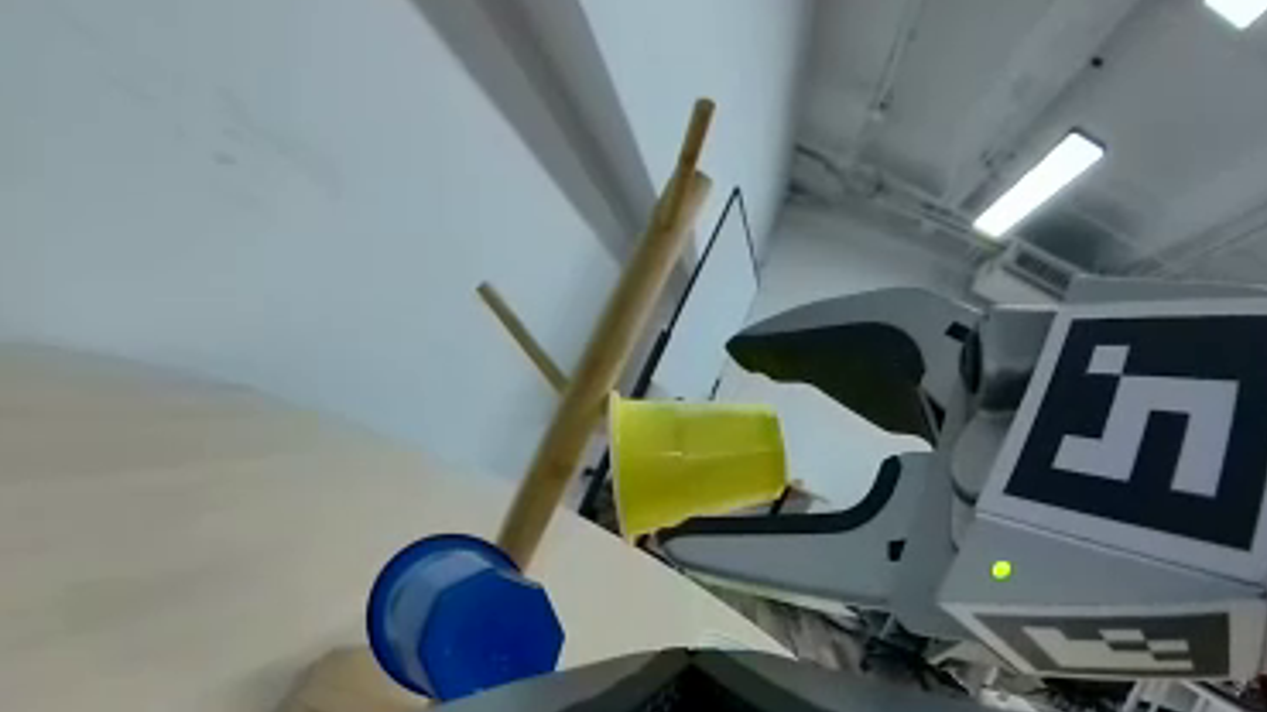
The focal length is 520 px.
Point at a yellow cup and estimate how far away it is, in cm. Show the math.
Pixel: (683, 460)
Edges: (614, 465), (785, 465)
Size in the image = 785 - 614 = 171 px
True size ~ 7.7 cm
Depth = focal length * true size / size in the image = 520 * 7.7 / 171 = 23.4 cm
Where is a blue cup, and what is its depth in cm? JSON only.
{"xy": [463, 624], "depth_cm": 14.7}
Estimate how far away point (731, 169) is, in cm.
213.3
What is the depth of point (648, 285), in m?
0.239
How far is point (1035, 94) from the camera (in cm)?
233.3
